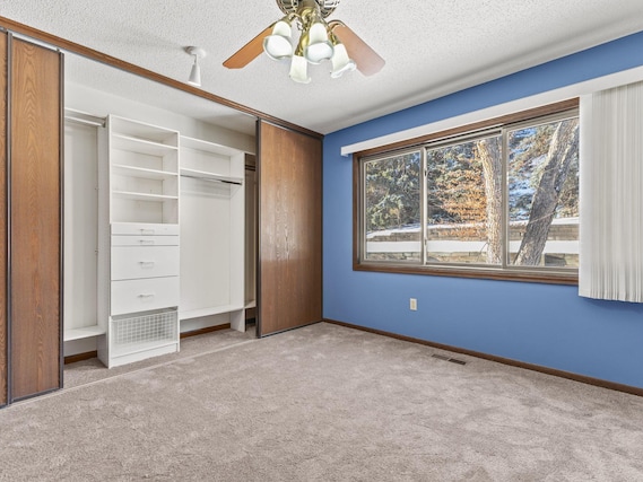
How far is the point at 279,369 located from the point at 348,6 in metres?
2.57

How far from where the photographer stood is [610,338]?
2.33m

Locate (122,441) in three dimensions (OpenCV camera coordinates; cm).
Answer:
(-101, 102, 178)

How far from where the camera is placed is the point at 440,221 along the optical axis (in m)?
3.42

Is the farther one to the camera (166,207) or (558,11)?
(166,207)

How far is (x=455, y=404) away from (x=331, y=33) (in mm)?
2244

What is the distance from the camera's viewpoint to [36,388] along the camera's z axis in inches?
91.1

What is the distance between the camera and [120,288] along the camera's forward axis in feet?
9.58

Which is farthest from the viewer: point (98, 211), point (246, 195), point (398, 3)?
point (246, 195)

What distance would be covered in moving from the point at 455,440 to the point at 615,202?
6.19ft

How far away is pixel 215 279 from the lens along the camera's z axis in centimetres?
405

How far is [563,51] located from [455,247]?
1733 mm

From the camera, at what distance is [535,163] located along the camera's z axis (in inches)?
109

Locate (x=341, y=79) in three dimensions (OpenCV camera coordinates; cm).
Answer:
(17, -136, 291)

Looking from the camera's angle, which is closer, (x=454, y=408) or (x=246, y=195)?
(x=454, y=408)

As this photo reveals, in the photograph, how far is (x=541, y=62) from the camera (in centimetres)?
263

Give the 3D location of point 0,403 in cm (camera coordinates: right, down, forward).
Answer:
(-195, 99, 215)

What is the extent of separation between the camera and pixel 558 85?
8.41ft

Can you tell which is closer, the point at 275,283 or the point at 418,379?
the point at 418,379

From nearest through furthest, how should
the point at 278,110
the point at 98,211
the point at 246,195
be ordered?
1. the point at 98,211
2. the point at 278,110
3. the point at 246,195

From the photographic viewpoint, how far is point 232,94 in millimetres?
3258

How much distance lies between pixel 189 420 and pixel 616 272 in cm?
285

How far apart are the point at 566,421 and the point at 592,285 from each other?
0.97 metres
